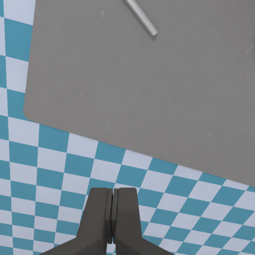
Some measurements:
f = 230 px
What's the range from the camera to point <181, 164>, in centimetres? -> It's 22.0 cm away.
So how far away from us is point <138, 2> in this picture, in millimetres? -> Point <138, 2> sits about 147 mm away.
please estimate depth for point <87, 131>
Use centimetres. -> Close to 20.3 cm.
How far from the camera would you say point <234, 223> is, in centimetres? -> It's roughly 27.0 cm from the lens.
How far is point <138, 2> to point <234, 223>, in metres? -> 0.259 m
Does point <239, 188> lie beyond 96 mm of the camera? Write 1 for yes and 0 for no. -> 1
